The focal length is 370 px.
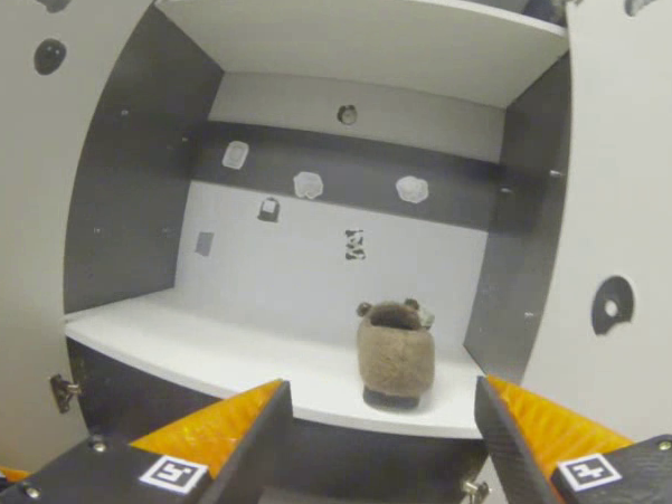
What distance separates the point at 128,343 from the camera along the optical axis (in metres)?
0.329

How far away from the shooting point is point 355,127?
53.9 cm

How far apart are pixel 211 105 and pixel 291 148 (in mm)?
178

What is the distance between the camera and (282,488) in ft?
1.194

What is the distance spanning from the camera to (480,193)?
0.515m

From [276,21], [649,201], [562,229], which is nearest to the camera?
[649,201]

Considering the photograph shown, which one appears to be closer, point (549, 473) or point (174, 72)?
point (549, 473)

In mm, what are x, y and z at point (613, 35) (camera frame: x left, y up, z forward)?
(-202, 187, 158)

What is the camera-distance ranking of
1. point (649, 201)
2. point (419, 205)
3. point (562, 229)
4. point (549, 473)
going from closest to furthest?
point (549, 473) < point (649, 201) < point (562, 229) < point (419, 205)

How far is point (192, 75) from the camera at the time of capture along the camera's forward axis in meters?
0.466

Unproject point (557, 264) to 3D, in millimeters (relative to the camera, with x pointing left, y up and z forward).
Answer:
(-171, -13, 241)

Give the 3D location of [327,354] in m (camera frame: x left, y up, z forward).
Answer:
(0.014, -0.147, 0.435)

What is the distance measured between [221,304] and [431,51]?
53.0cm

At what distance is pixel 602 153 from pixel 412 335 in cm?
22.4

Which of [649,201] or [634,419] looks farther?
[649,201]

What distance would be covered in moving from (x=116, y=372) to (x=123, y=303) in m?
0.113

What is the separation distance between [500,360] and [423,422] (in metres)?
0.137

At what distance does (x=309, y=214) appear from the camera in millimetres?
558

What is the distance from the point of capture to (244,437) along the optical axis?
3.95 inches

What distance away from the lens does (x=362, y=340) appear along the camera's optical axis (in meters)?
0.320

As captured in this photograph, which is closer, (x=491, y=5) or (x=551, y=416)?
(x=551, y=416)

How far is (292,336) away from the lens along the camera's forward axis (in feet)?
1.590

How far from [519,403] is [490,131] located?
521 millimetres
